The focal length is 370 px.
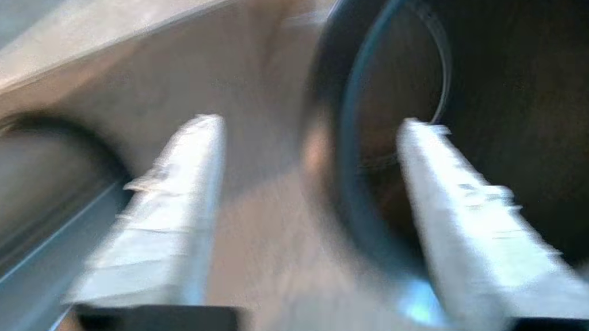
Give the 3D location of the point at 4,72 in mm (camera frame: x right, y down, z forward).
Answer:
(-348, -112, 426)

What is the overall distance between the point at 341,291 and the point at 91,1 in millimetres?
505

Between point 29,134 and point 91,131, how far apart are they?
0.228 feet

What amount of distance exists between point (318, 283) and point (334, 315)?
0.06m

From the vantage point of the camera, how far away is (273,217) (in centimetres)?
50.9

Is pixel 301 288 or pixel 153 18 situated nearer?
pixel 153 18

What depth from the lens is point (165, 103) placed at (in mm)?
457

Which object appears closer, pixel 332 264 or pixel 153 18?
pixel 153 18

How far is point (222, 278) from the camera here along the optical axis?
52.5 centimetres

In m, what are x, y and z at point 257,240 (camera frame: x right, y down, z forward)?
(-0.051, 0.103, 0.515)

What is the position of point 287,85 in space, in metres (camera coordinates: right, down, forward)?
(-0.010, -0.101, 0.468)

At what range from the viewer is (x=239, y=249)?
0.52 meters

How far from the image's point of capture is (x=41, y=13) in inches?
16.31

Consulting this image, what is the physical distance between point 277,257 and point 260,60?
269 mm

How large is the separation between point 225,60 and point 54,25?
0.667 ft

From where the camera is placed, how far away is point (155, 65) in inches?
17.50

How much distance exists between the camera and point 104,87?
44.5cm

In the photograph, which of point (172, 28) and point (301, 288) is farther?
point (301, 288)

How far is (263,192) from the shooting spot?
1.635ft

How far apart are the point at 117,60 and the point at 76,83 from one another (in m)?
0.06

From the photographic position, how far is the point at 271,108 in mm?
473
